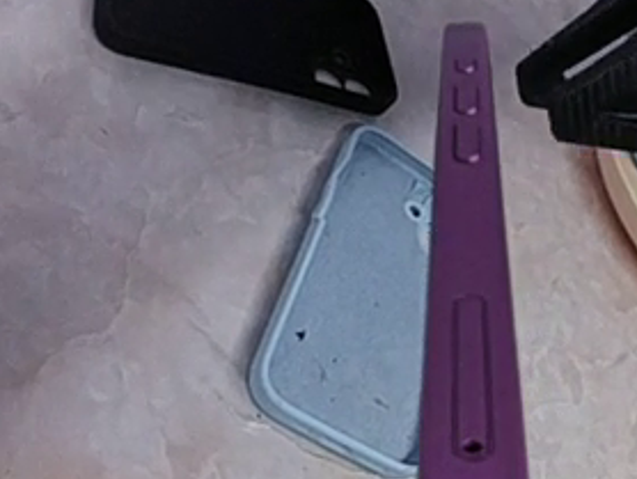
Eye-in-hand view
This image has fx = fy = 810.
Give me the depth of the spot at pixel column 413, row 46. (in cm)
About 43.5 cm.
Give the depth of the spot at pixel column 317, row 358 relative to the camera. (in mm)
About 298 mm.
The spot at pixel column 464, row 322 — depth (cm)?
About 10.0 cm.
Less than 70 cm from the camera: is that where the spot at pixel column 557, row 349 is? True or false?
True.
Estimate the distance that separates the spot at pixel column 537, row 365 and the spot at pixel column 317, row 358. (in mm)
About 121 mm.
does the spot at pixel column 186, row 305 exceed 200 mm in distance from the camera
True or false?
True.
